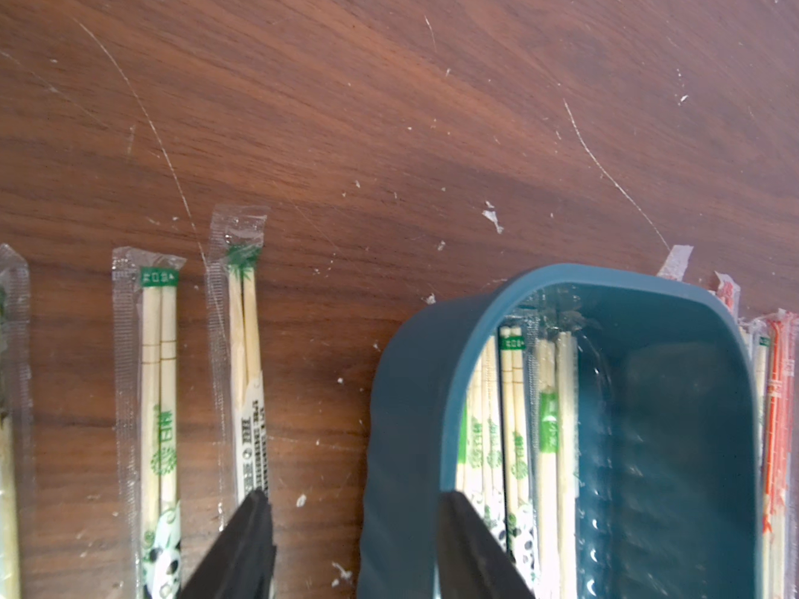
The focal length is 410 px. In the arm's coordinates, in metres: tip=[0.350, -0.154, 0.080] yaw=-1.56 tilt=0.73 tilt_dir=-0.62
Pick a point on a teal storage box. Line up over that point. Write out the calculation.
Teal storage box: at (666, 507)
Spot straight below the gripper: (273, 430)
Error right in the image: about 0.185 m
Error up in the image: about -0.048 m
Image right, in the arm's axes = (cos(yaw), sin(yaw)) = (cos(-1.56), sin(-1.56)) = (0.011, -1.000)
Image up, in the arm's axes = (-sin(yaw), cos(yaw)) = (1.000, 0.011)
Move = error right * image right + error up * image up = 0.185 * (0.011, -1.000) + (-0.048) * (1.000, 0.011) = (-0.046, -0.186) m
Goal = tip + move = (0.350, -0.154) + (-0.046, -0.186) = (0.304, -0.340) m
Length of the move = sqrt((-0.046)^2 + (-0.186)^2) = 0.192 m
Lined up before moving (within 0.02 m)? 0.192 >= 0.02, so no
